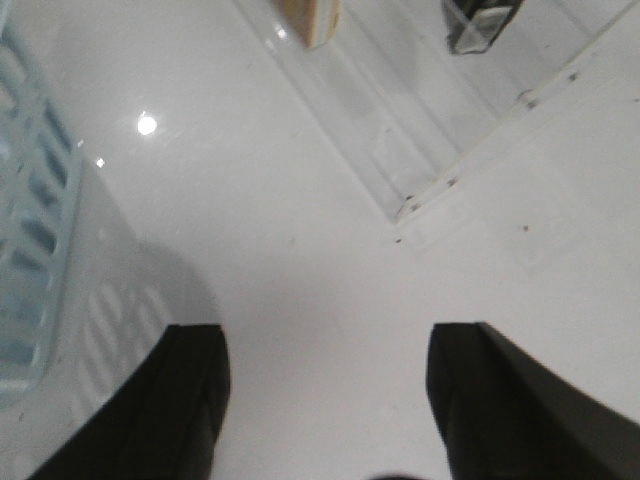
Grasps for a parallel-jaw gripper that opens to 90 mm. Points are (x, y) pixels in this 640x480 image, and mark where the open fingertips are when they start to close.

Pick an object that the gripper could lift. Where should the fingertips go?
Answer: [[417, 176], [445, 207]]

